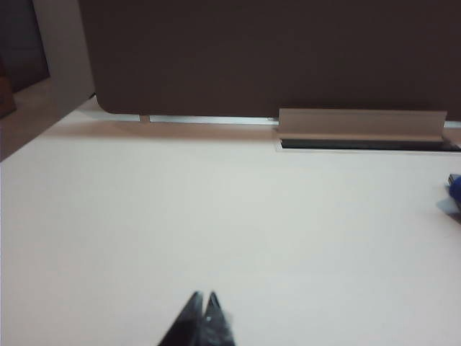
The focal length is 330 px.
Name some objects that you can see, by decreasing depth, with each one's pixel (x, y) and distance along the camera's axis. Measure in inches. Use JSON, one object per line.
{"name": "brown cardboard box", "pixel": [7, 105], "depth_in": 117.7}
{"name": "dark brown divider panel", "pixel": [250, 58], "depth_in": 27.6}

